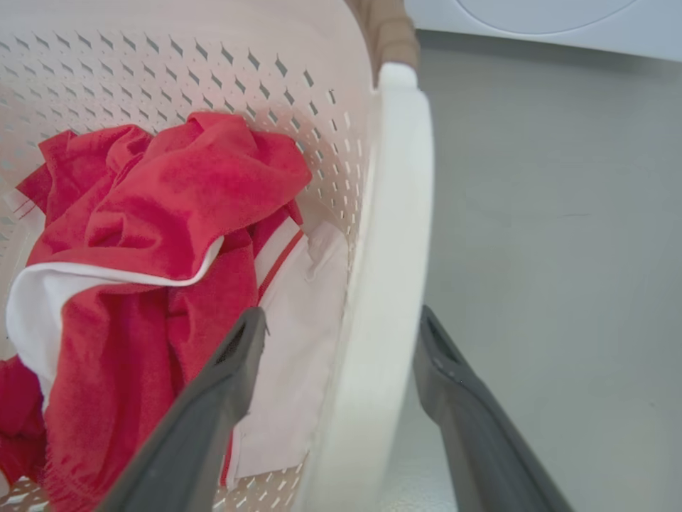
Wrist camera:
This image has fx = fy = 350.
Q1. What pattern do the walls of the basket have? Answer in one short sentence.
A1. They are perforated with rows of small slanted holes.

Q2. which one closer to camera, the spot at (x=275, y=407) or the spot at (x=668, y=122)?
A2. spot at (x=275, y=407)

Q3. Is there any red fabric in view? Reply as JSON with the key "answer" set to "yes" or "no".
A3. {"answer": "yes"}

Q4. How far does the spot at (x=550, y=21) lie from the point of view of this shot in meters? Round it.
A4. 0.19

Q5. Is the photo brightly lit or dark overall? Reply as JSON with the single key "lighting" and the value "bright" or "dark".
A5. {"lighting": "bright"}

